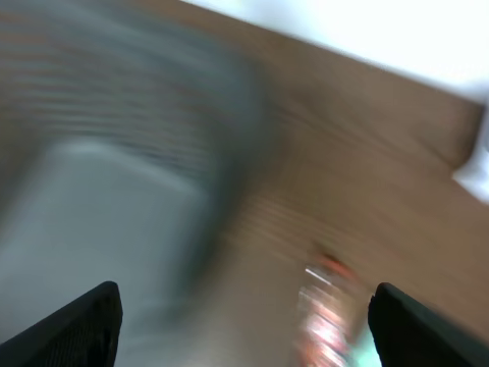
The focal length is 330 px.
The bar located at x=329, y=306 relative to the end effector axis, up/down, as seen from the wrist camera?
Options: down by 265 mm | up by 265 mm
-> down by 265 mm
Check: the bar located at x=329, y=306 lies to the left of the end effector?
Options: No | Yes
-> No
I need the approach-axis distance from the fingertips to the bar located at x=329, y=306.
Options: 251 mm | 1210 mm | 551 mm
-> 251 mm
